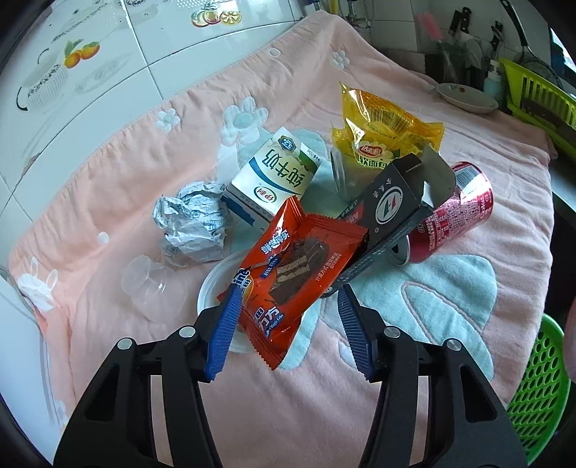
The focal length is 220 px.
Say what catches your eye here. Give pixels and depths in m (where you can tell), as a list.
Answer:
- white lid (213, 284): 0.188 m
- dark carton (392, 212): 0.117 m
- pink towel (144, 162): 0.268 m
- clear plastic cup (144, 284)
- orange wafer wrapper (298, 274): 0.140 m
- milk box (273, 176): 0.207 m

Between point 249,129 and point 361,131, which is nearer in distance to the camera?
point 361,131

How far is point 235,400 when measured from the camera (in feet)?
0.42

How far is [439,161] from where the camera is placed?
0.10 metres

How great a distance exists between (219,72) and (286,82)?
0.13m

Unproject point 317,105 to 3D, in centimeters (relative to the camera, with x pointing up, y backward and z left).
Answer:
(25.9, -39.7, -5.6)

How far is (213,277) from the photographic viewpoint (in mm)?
191

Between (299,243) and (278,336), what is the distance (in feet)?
0.22

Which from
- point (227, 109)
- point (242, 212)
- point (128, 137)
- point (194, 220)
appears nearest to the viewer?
point (194, 220)

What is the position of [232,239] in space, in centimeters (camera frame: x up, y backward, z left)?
(-0.8, -23.5, 6.2)

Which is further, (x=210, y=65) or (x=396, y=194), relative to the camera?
(x=210, y=65)

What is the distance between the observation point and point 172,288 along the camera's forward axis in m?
0.21

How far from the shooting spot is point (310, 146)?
33.0 centimetres

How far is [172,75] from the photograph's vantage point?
260 millimetres

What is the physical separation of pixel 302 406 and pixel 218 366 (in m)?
0.09

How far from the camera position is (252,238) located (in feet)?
0.75

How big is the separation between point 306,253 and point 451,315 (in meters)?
0.13

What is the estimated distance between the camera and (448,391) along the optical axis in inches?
1.62
